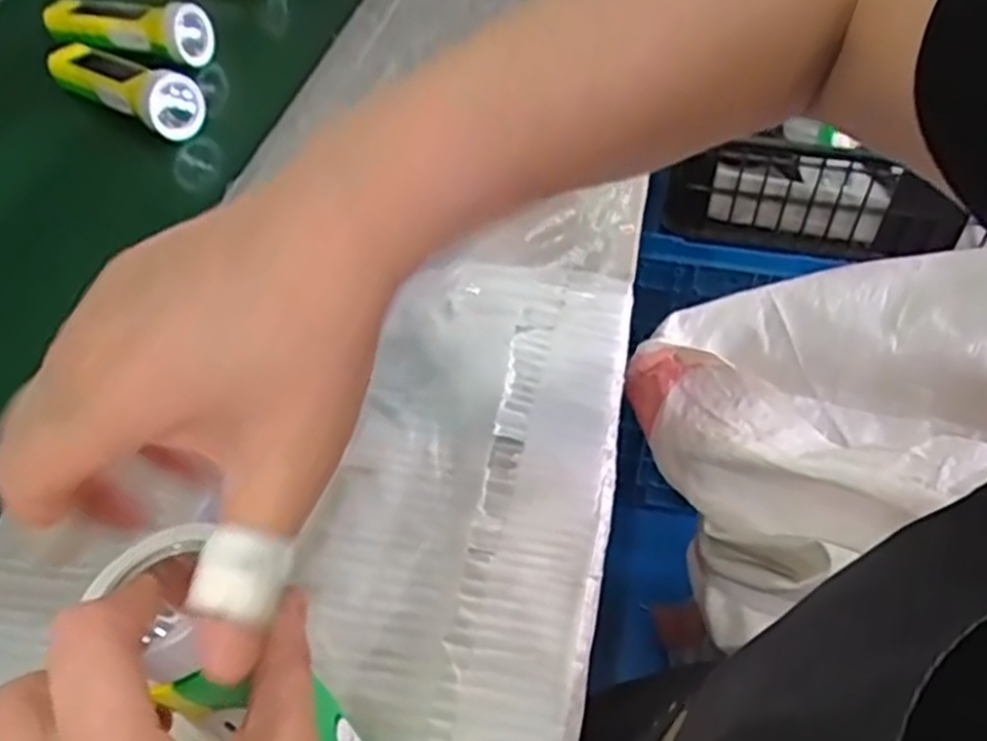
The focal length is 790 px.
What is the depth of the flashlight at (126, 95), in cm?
71.1
